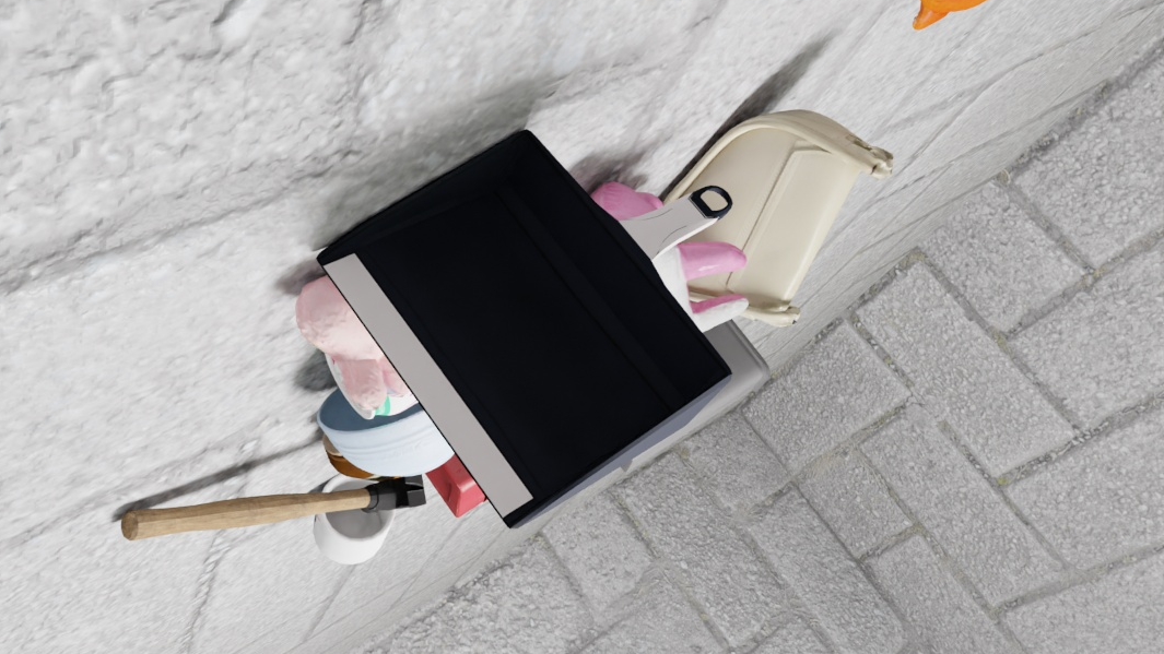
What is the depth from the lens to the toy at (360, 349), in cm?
73.6
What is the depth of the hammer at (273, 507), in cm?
96.8
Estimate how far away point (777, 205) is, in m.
0.969
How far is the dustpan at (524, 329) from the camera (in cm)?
69.8
